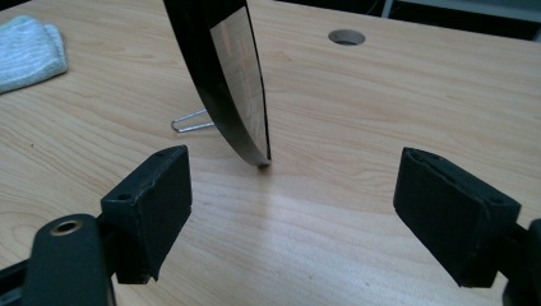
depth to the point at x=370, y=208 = 19.6 centimeters
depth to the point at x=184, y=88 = 30.0 centimeters
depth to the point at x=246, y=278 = 16.5 centimeters
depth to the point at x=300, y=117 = 26.3 centimeters
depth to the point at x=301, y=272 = 16.7 centimeters
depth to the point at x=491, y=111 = 26.7 centimeters
